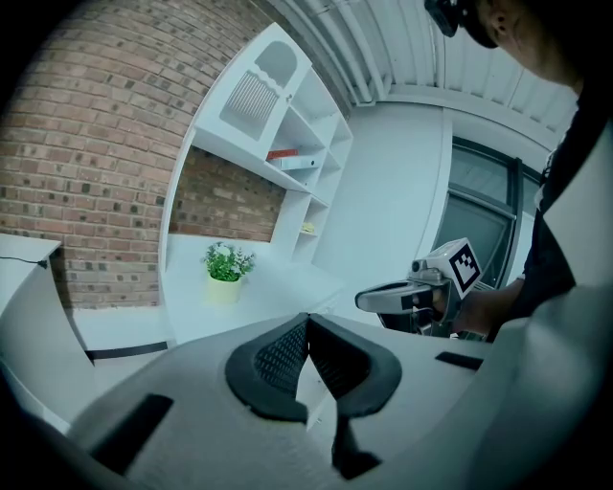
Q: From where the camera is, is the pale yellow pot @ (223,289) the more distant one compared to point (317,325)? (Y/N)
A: Y
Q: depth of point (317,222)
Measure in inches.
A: approx. 46.1 in
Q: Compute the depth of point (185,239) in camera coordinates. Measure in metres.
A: approx. 0.598 m
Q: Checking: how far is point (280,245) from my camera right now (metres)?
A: approx. 1.012 m
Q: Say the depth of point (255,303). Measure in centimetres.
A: approx. 47.3 cm
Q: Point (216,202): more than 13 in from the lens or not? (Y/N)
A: Y
